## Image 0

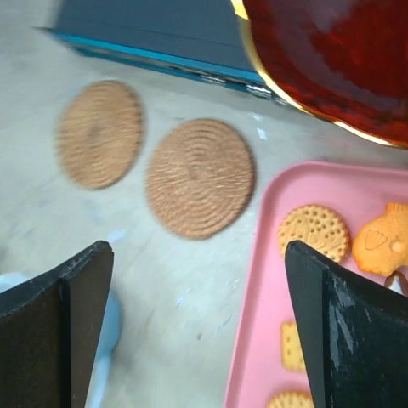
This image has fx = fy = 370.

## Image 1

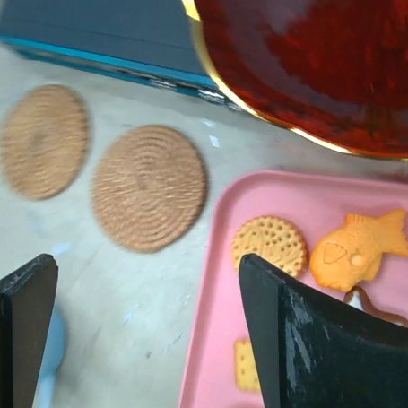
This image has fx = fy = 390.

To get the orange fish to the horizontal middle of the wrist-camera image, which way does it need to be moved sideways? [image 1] left
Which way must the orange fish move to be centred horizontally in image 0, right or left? left
